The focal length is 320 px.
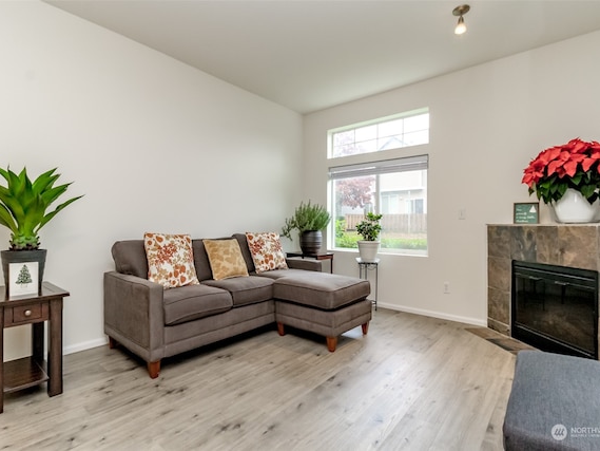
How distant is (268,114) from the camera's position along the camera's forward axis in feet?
14.2

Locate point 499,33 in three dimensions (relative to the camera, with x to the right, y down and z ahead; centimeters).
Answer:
(170, -164, 281)

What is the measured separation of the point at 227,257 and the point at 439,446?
226 cm

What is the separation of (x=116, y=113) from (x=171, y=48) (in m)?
0.84

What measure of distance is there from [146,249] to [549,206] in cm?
355

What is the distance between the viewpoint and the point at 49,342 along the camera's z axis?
6.18 ft

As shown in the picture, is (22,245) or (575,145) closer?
(22,245)

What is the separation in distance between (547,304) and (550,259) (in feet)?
1.25

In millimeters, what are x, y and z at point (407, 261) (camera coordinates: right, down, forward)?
(1272, 425, 3863)

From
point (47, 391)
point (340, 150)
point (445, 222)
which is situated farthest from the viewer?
point (340, 150)

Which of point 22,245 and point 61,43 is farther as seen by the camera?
point 61,43

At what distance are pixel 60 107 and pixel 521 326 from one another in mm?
4285

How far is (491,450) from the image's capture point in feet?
4.96

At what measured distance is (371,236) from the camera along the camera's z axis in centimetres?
391

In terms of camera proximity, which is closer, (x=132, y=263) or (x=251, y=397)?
(x=251, y=397)

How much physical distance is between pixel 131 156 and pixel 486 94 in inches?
139

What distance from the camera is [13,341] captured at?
228 centimetres

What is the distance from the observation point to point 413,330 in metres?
3.21

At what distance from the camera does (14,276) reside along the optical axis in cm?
185

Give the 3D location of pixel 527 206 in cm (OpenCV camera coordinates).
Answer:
(209, -17, 302)

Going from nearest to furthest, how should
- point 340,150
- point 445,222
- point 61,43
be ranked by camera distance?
1. point 61,43
2. point 445,222
3. point 340,150

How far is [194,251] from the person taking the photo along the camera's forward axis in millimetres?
3122

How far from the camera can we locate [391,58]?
127 inches
